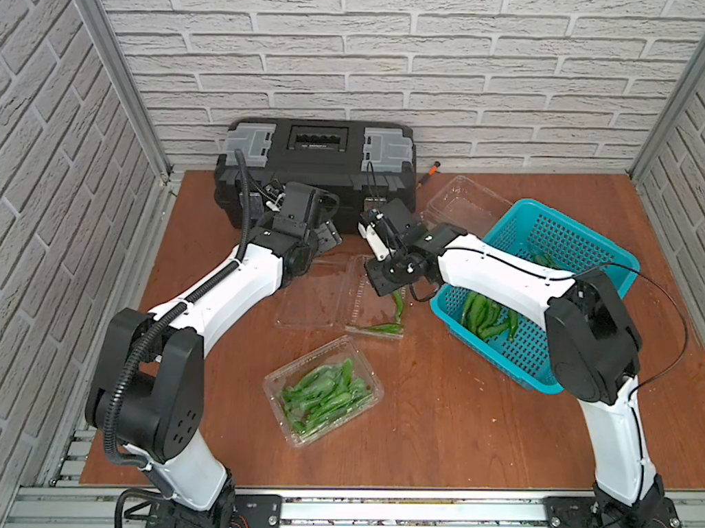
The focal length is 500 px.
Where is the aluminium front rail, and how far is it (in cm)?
(322, 524), 76.6 cm
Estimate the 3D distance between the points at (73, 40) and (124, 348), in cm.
69.7
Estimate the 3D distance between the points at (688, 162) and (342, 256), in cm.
77.2
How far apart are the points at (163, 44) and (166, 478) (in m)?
0.822
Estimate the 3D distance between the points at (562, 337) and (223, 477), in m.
0.469
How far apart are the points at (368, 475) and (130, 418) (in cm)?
46.4
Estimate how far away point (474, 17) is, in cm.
97.0
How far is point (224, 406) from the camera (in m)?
0.881
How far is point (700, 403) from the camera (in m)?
0.882
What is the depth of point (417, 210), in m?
1.061
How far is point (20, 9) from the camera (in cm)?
76.7
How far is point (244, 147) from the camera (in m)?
1.019
